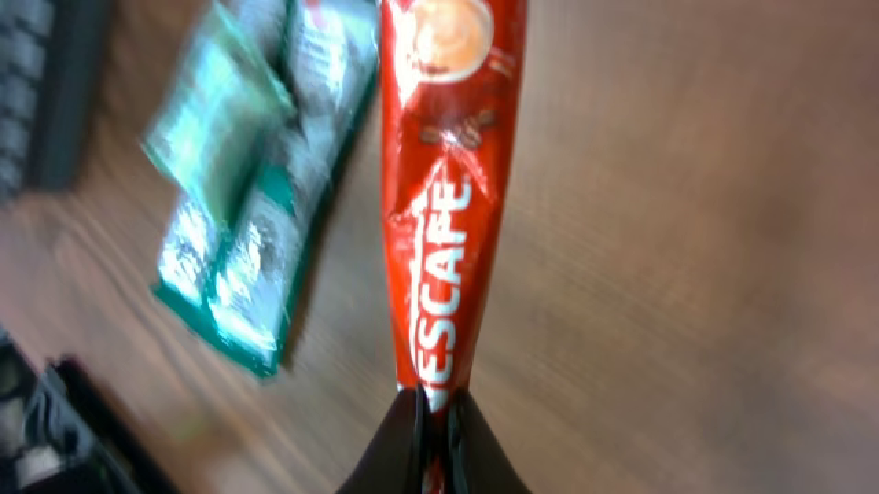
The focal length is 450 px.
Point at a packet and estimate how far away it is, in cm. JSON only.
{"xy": [227, 103], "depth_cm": 25.8}
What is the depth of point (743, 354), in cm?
19.2
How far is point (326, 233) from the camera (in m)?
0.293
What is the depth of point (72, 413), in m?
0.412
